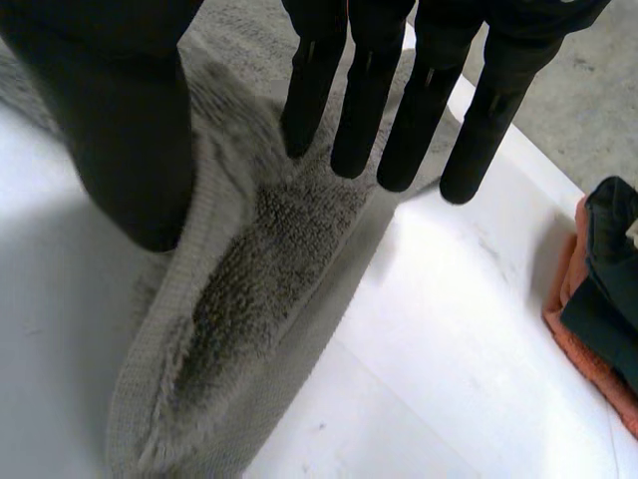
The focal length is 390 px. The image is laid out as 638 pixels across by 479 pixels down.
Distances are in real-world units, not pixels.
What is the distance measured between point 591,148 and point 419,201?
0.446 m

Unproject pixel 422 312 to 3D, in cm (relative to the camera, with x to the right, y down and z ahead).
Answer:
(5.3, 3.8, 19.6)

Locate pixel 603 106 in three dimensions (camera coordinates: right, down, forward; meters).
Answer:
(0.387, -0.175, 0.523)

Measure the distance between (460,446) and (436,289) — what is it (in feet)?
0.257

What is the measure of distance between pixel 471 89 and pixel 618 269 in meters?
0.404

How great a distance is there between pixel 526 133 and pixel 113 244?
60.8cm

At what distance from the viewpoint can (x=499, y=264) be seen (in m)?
0.273

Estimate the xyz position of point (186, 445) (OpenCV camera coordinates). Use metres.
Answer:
(-0.035, 0.058, 0.108)

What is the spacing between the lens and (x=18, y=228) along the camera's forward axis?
11.5 centimetres

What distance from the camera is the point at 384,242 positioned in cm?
21.1

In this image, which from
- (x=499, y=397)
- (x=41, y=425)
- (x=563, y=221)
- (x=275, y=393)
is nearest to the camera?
(x=41, y=425)

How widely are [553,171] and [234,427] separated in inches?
22.82

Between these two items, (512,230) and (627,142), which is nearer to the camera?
(512,230)

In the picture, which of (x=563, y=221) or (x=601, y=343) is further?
(x=563, y=221)

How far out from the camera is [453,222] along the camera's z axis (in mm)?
271

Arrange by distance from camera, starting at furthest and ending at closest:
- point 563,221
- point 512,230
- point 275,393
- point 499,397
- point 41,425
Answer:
point 563,221 → point 512,230 → point 499,397 → point 275,393 → point 41,425

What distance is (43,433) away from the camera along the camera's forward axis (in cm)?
9.5

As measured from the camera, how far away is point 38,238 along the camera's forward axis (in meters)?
0.117

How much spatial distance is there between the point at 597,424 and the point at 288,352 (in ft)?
0.670

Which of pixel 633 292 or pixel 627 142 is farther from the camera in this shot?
pixel 627 142

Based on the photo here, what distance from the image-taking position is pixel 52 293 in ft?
0.365

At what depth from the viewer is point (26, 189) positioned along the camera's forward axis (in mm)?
122

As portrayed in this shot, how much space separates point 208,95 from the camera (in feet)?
0.622
